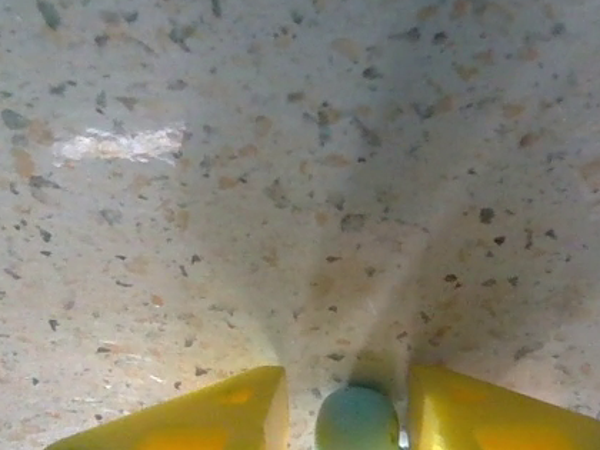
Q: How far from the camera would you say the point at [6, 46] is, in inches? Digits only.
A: 2.6
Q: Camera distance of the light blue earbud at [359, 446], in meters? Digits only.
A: 0.089
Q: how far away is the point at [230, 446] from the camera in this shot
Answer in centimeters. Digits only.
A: 6.8
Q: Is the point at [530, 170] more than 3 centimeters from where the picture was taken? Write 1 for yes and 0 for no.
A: 1
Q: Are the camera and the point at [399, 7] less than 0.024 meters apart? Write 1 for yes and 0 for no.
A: 0
